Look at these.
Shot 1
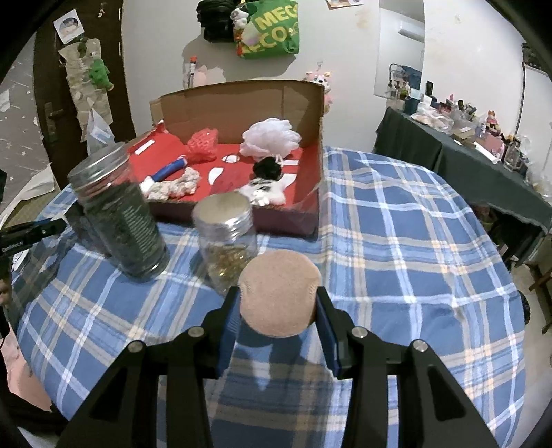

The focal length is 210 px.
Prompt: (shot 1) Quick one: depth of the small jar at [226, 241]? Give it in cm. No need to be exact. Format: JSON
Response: {"value_cm": 13}

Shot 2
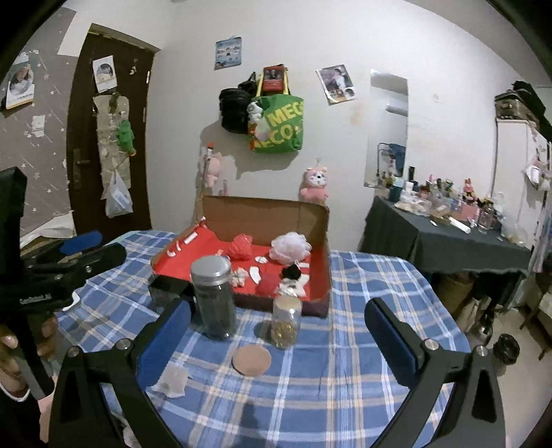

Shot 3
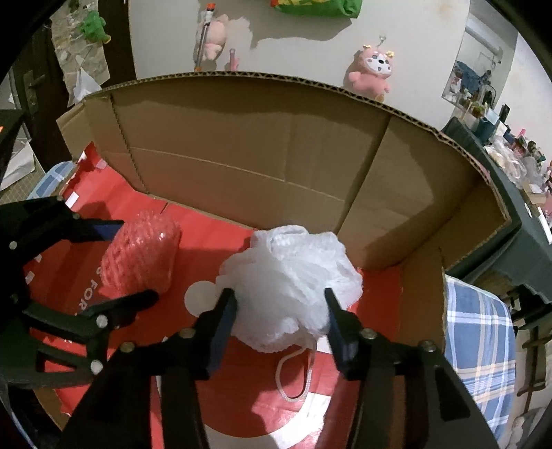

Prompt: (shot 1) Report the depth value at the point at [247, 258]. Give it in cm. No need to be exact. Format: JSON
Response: {"value_cm": 15}

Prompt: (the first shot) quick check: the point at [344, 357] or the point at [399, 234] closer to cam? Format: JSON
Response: {"value": "point at [344, 357]"}

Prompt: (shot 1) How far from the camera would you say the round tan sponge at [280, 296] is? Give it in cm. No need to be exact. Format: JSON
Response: {"value_cm": 11}

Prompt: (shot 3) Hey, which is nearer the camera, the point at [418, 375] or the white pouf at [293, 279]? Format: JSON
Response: {"value": "point at [418, 375]"}

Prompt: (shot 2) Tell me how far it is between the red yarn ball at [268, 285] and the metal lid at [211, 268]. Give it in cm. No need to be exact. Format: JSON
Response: {"value_cm": 15}

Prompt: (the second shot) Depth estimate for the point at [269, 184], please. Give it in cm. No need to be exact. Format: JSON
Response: {"value_cm": 143}

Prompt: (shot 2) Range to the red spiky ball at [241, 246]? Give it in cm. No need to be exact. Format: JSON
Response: {"value_cm": 50}

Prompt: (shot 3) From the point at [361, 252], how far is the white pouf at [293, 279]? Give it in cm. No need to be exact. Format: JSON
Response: {"value_cm": 9}

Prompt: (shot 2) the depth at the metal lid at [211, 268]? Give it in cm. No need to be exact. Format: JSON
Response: {"value_cm": 27}

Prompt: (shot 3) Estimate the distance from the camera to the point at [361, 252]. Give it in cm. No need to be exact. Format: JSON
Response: {"value_cm": 17}

